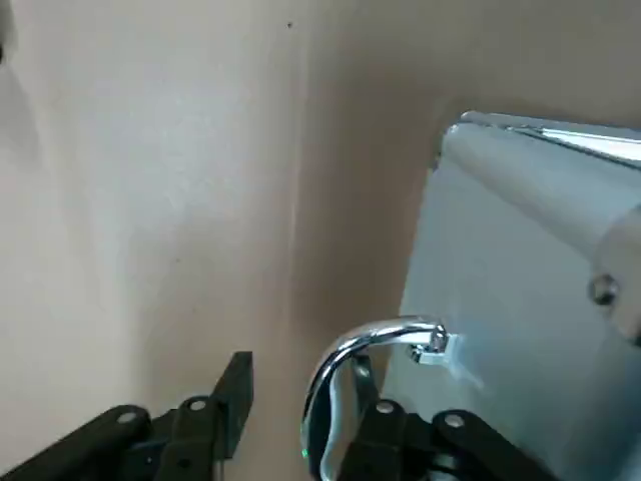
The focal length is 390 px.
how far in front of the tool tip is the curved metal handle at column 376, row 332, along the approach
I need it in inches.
0.4 inches.

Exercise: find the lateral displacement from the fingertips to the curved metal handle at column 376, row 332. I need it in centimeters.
3.1 centimeters right.

